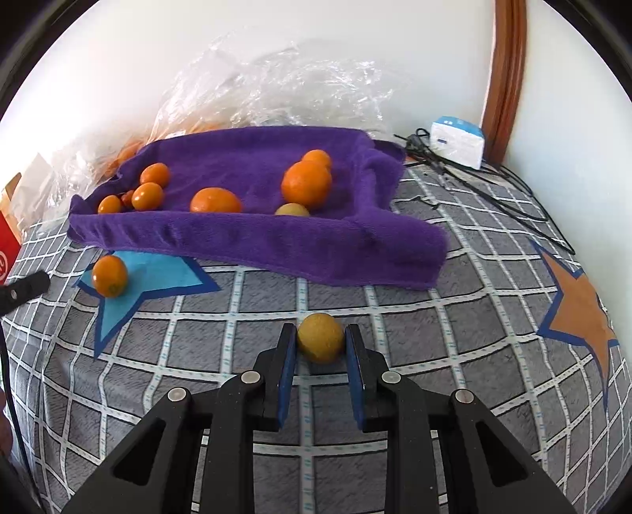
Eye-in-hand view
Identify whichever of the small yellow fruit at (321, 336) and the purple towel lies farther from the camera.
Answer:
the purple towel
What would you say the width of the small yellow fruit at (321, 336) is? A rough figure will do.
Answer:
2cm
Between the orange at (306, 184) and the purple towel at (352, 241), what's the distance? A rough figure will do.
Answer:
7cm
